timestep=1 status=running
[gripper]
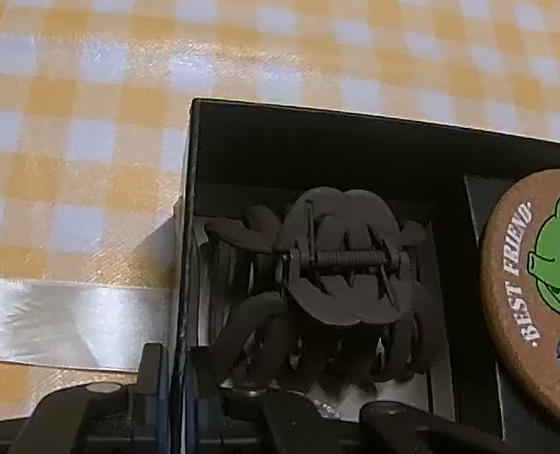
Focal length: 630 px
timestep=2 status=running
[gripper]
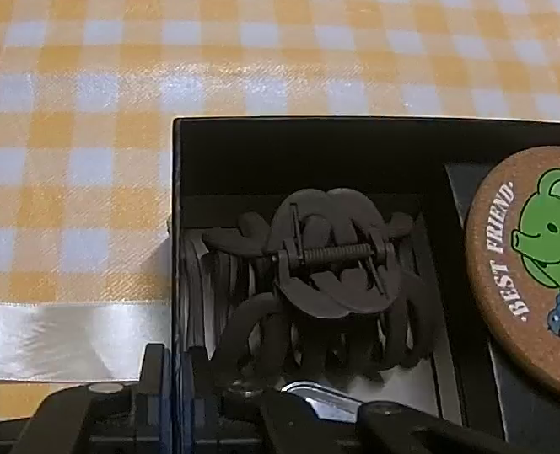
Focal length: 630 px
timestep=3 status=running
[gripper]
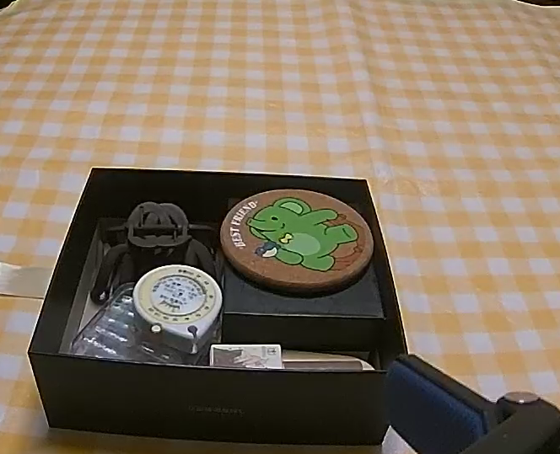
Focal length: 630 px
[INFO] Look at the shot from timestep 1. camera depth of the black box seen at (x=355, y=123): 19.7 cm
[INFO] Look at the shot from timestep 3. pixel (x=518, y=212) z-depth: 53.7 cm
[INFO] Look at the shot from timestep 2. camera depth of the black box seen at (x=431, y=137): 21.7 cm
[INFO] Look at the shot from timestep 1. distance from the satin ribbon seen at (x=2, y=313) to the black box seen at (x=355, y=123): 13.7 cm
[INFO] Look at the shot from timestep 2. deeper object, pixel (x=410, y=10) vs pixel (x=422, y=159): Pixel (x=410, y=10)
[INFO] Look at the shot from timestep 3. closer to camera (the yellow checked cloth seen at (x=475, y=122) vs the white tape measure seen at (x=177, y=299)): The white tape measure
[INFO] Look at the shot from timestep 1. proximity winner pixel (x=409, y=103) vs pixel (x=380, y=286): Pixel (x=380, y=286)
